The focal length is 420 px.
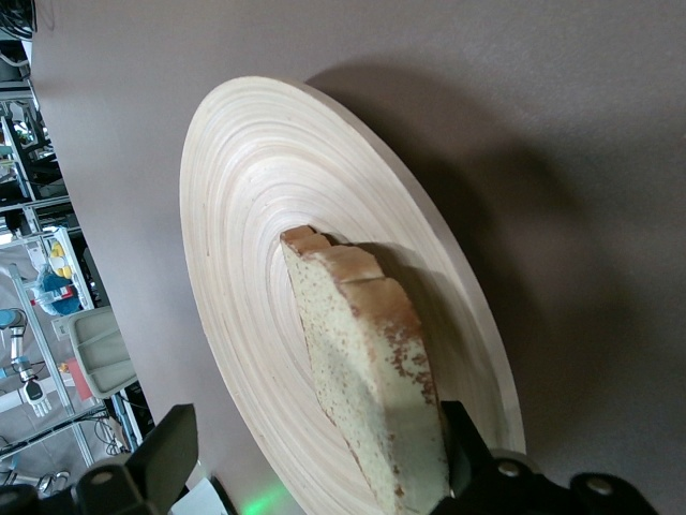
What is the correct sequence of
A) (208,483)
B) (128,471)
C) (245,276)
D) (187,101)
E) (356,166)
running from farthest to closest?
(208,483)
(187,101)
(245,276)
(356,166)
(128,471)

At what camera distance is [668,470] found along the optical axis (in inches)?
5.62

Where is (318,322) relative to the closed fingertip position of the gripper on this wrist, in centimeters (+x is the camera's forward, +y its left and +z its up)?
(3.0, 0.2, 3.0)

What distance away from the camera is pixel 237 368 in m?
0.344

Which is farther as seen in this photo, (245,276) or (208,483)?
(208,483)

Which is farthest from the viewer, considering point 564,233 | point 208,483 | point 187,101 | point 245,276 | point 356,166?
point 208,483

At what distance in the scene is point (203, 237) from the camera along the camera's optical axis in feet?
1.030

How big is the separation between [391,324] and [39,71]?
3.824ft

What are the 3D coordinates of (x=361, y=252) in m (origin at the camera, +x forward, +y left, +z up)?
(0.167, -0.006, 0.003)

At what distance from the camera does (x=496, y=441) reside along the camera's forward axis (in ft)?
0.458

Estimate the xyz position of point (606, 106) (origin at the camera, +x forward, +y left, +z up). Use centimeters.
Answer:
(12.5, -8.0, 4.6)

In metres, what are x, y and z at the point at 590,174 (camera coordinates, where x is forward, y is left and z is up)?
(0.134, -0.080, 0.028)

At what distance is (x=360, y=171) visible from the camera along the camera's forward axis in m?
0.170

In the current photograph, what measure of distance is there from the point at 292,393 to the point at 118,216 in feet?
1.951

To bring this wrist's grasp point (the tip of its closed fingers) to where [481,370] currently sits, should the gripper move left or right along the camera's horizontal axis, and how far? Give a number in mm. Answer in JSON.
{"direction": "right", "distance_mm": 56}

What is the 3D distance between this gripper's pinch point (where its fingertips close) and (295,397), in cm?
15.5

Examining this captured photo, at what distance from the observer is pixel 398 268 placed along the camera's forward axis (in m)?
0.175

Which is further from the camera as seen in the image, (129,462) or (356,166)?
(356,166)

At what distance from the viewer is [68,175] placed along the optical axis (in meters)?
1.090

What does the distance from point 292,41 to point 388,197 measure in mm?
127

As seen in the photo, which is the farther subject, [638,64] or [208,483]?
[208,483]

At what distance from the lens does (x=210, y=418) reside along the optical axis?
653 mm

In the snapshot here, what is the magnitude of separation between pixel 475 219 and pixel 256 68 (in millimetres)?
177

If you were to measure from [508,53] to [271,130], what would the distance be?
0.373ft

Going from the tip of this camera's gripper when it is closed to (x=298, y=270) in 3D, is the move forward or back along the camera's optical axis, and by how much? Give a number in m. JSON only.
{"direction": "forward", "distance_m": 0.042}

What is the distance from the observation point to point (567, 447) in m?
0.171

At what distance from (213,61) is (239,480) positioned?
0.584 m
